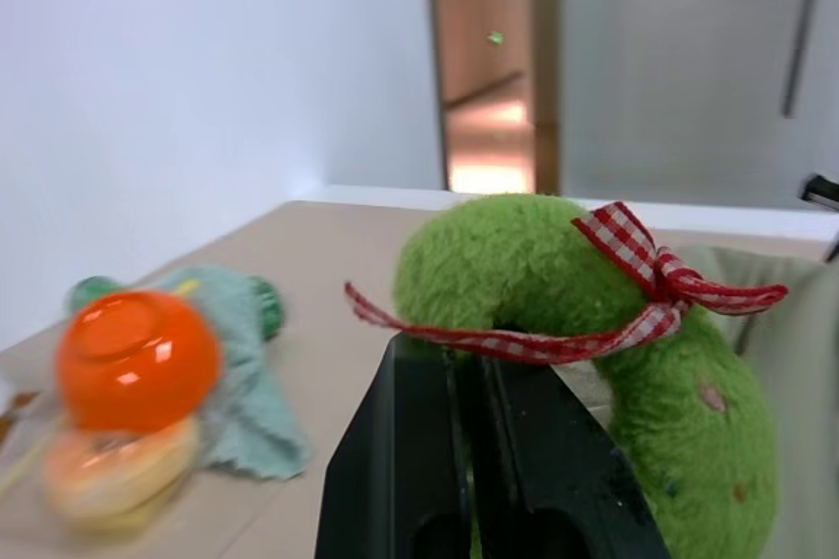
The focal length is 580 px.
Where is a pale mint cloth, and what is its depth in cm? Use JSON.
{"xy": [257, 439], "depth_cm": 36.6}
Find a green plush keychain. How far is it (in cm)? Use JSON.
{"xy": [534, 279], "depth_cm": 8.5}
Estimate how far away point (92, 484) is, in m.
0.32
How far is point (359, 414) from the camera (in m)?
0.07
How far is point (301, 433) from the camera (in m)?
0.38
